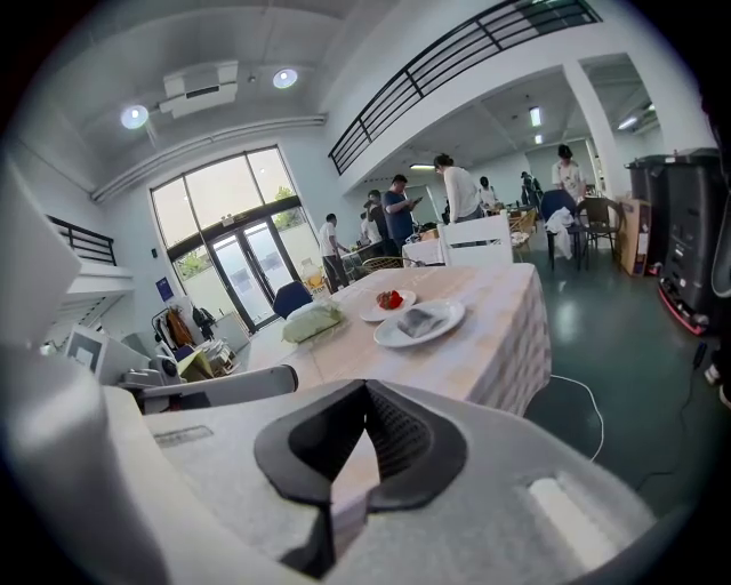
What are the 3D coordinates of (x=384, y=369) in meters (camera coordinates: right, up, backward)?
(0.026, -0.115, -0.244)

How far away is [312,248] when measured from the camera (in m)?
4.18

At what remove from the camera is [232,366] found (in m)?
2.39

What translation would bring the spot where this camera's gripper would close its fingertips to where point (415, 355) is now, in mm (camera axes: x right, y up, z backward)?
(79, -42, -137)

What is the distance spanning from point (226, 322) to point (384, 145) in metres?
4.78

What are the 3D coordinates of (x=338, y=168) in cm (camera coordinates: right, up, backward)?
(-75.4, 329.6, -398.1)

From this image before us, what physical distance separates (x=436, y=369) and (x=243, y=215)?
465.8 centimetres

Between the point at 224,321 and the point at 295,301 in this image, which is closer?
the point at 295,301

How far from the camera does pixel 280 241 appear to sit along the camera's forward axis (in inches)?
149.09

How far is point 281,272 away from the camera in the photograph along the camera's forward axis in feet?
12.83

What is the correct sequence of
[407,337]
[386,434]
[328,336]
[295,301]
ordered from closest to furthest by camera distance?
1. [386,434]
2. [407,337]
3. [328,336]
4. [295,301]

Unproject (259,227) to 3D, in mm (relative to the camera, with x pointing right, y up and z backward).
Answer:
(-2530, 1525, -3557)

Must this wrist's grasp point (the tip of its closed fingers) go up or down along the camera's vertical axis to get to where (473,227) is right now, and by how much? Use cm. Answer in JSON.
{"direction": "up", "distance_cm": 34.7}

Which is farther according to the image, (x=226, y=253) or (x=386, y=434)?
(x=226, y=253)

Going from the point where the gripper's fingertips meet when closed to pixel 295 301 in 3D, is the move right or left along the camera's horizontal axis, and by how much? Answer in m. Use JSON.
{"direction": "left", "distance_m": 0.699}

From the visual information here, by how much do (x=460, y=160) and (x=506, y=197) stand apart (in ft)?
5.29

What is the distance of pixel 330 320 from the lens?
45.3cm

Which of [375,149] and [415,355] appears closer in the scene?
[415,355]

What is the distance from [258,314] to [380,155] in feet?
14.58

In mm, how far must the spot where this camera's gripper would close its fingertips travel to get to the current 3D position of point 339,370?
193

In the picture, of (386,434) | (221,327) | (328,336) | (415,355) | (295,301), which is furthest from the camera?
(221,327)

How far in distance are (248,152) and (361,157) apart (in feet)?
9.43

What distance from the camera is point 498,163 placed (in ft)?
10.64

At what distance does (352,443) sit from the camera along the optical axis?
0.278 feet

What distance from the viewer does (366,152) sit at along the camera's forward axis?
3.18 m

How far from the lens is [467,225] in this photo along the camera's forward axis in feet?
2.31

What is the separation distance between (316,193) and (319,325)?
4.43 meters
